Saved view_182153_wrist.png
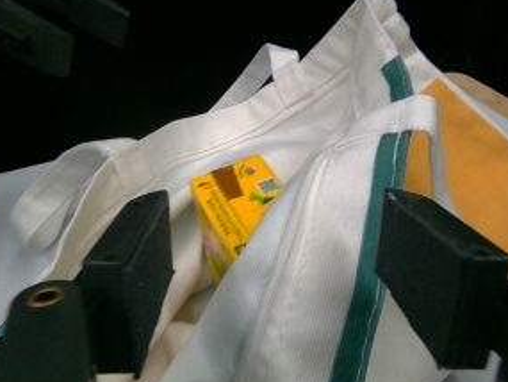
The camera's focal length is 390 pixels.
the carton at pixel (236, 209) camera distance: 17.4 cm.
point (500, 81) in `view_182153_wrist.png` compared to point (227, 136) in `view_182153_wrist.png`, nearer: Point (227, 136) in `view_182153_wrist.png`.
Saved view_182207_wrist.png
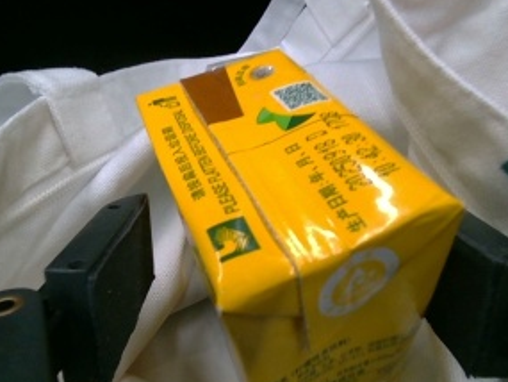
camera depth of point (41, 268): 13.1 cm.
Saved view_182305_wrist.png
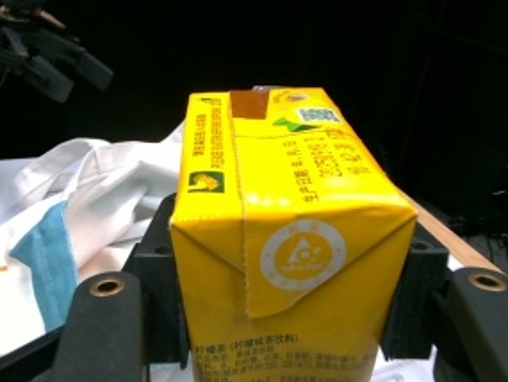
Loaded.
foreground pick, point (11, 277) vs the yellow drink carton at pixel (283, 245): The yellow drink carton at pixel (283, 245).
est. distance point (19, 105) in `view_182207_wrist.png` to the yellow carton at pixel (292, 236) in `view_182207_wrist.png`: 13.4 cm.
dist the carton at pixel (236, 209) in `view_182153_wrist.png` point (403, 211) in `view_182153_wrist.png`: 9.7 cm.
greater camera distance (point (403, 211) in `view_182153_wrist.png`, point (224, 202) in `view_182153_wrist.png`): Point (224, 202) in `view_182153_wrist.png`.
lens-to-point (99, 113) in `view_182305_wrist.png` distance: 124.1 cm.
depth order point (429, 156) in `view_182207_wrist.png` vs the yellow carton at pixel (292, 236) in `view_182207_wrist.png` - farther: Point (429, 156) in `view_182207_wrist.png`.
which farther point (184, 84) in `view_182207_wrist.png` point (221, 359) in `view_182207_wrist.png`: Point (221, 359) in `view_182207_wrist.png`.
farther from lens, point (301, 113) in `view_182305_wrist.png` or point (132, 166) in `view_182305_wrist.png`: Point (132, 166) in `view_182305_wrist.png`.
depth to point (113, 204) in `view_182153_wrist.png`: 24.7 cm.
